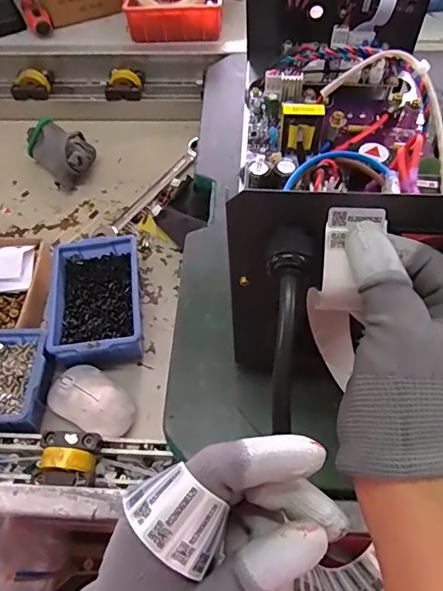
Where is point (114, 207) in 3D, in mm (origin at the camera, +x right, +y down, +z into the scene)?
(-150, -124, 665)

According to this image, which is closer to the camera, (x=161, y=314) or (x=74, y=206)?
(x=161, y=314)

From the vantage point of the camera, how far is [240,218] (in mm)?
264

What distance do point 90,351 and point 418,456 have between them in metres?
0.367

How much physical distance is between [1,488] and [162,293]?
27.2 cm

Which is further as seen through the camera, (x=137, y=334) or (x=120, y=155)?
(x=120, y=155)

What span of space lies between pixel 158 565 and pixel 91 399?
0.305 meters

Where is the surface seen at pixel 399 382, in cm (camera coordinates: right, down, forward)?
(7.6, 3.7, 20.2)

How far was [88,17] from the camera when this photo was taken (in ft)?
2.520

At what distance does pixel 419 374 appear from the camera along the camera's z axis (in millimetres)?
201

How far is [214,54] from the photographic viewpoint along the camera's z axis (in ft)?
2.370

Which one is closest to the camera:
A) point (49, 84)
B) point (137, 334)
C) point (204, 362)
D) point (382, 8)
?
point (382, 8)

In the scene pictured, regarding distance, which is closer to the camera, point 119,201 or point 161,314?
point 161,314

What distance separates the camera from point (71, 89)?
2.505 feet

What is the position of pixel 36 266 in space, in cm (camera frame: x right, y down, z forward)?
(-21.9, -3.5, 56.6)

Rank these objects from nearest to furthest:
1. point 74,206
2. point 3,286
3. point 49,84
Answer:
point 3,286 → point 74,206 → point 49,84

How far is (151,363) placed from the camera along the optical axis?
0.534 m

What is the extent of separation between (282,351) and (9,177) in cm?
61.0

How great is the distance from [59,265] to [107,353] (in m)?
0.126

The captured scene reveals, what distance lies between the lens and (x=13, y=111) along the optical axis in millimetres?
761

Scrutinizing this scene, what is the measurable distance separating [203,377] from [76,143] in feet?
1.339

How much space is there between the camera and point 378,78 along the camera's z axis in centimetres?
37.8

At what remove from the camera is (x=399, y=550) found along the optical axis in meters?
0.210
